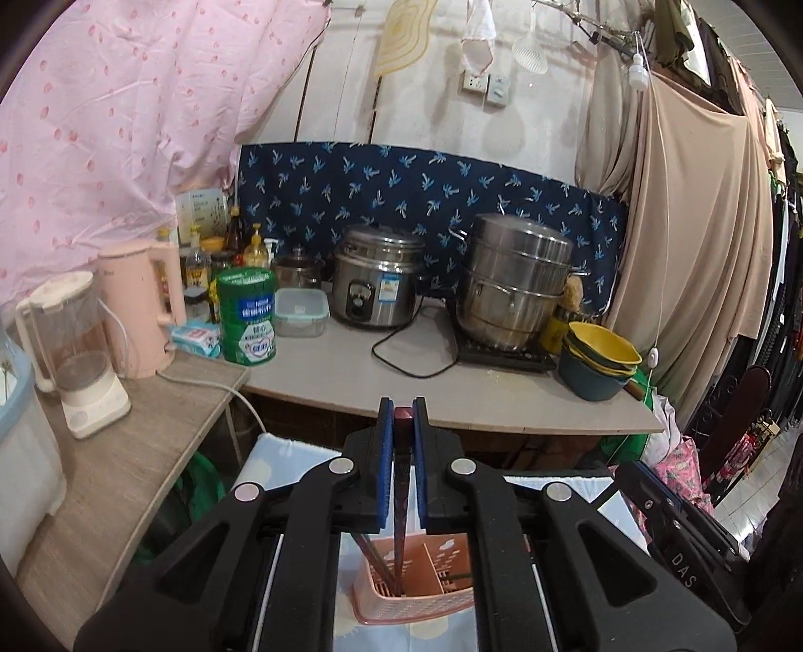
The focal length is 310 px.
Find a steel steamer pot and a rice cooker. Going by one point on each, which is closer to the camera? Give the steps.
Steel steamer pot: at (517, 281), depth ≈ 67.8 cm
Rice cooker: at (377, 284), depth ≈ 77.2 cm
Compare the depths: 67.8 < 77.2
Closer: steel steamer pot
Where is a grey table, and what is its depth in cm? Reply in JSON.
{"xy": [352, 371], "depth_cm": 65.6}
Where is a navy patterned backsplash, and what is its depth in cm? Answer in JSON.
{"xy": [402, 186], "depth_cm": 93.4}
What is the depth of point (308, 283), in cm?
94.2
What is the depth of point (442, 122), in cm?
93.3
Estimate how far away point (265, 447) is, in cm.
43.7
